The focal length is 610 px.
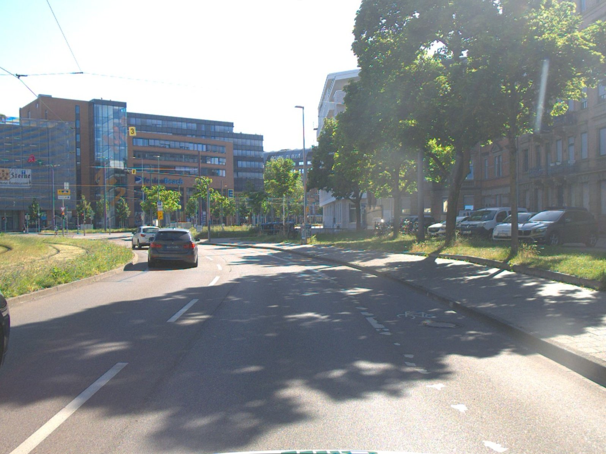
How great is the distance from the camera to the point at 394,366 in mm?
6721

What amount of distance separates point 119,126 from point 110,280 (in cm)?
1404

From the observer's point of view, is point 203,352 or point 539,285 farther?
point 539,285

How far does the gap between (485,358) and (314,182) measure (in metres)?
53.5

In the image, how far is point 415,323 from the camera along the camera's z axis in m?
9.63

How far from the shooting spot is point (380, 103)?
20688 mm

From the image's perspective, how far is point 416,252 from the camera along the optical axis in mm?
24790

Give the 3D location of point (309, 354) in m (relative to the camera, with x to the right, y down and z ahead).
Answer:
(0.07, 1.41, 7.10)

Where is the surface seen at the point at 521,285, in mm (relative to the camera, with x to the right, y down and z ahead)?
(4599, 1162, 12905)

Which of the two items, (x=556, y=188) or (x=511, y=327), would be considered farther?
(x=556, y=188)

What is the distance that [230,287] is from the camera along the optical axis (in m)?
14.9

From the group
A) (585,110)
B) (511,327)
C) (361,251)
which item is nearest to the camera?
(511,327)

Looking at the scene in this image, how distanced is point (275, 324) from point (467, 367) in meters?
3.57

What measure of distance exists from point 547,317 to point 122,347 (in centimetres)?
587

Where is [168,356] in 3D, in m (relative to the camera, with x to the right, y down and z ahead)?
(-1.53, 1.41, 6.95)

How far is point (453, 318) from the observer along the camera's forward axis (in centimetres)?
1013

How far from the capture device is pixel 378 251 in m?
28.1

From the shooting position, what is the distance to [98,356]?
22.7 ft

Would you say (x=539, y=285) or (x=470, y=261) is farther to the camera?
(x=470, y=261)

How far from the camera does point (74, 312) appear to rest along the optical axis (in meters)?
10.4

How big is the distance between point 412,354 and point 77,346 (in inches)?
162

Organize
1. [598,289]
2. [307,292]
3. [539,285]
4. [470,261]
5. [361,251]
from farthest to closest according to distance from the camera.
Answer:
1. [361,251]
2. [470,261]
3. [307,292]
4. [539,285]
5. [598,289]

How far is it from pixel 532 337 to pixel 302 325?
323 centimetres
